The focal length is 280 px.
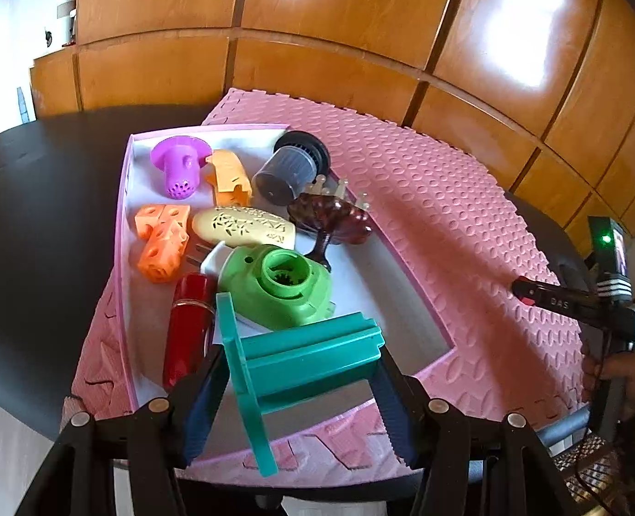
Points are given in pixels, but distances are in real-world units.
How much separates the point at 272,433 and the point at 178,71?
0.61m

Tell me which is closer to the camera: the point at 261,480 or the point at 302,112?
the point at 261,480

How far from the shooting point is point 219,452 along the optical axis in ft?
0.37

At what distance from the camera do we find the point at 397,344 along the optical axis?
0.612 ft

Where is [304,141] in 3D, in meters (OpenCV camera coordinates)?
(-0.010, -0.105, 0.240)

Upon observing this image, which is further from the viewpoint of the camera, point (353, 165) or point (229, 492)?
point (353, 165)

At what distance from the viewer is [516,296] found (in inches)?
10.84

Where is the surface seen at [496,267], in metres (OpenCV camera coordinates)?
(0.223, 0.009, 0.301)

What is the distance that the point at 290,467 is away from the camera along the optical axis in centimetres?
12.0

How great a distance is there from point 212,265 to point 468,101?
628 mm

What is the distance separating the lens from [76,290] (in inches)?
6.56

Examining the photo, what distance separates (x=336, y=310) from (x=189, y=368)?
0.11m

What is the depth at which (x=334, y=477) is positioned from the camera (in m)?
0.12

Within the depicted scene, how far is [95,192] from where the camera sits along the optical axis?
0.24 meters

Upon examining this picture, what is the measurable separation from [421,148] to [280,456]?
1.724 ft

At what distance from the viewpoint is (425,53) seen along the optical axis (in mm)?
419

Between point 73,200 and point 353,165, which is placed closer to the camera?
point 73,200

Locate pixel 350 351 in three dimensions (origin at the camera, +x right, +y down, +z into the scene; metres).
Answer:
(0.013, 0.035, 0.100)

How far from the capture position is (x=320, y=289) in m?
0.16

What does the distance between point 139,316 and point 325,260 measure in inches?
5.04

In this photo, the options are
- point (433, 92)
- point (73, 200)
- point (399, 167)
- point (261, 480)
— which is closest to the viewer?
point (261, 480)

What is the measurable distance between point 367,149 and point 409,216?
0.15 m

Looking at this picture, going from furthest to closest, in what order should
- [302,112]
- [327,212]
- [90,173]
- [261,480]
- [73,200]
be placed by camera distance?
1. [302,112]
2. [90,173]
3. [73,200]
4. [327,212]
5. [261,480]
